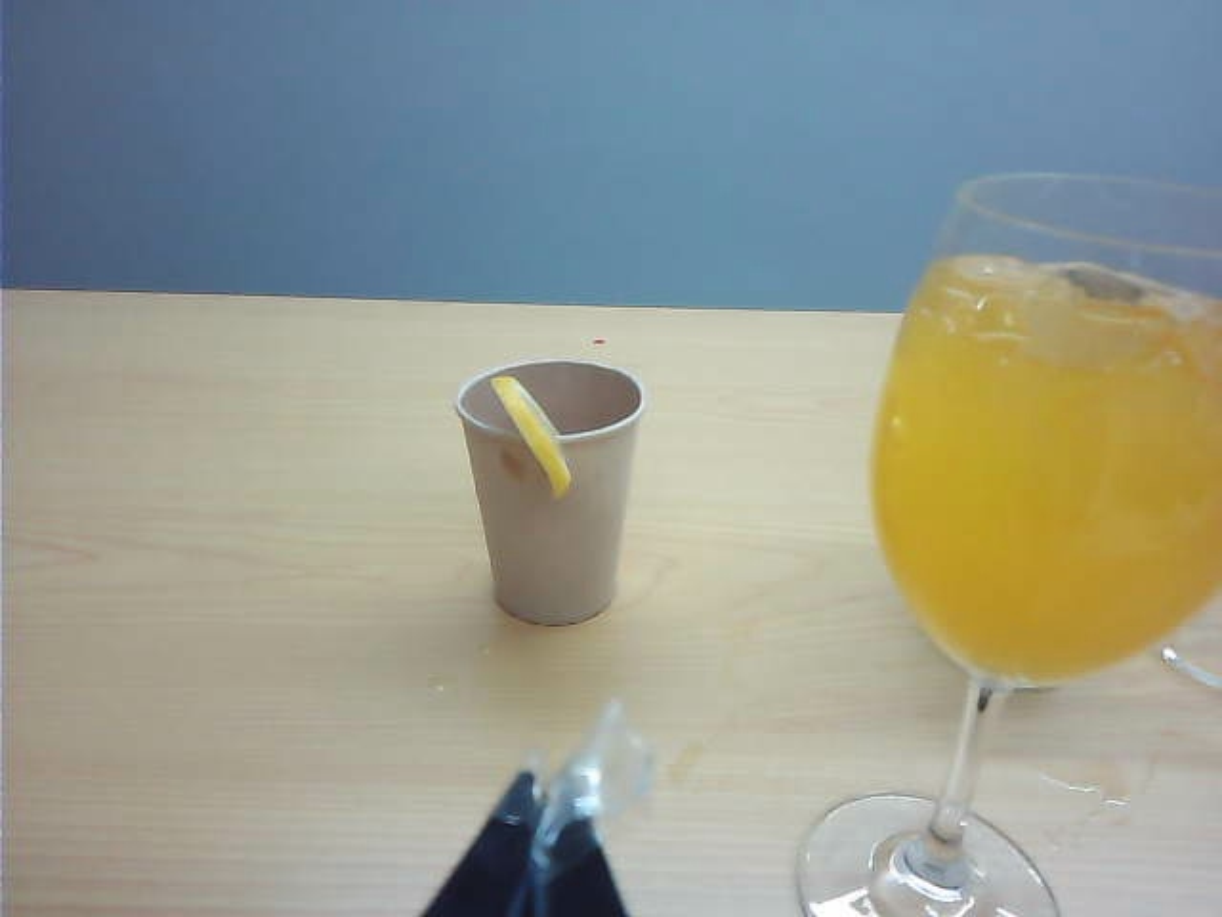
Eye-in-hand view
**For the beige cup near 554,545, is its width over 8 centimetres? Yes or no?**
No

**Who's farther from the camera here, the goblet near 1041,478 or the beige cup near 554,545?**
The beige cup

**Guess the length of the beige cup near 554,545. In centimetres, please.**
10.9 centimetres

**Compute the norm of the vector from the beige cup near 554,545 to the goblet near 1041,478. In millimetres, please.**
209 millimetres

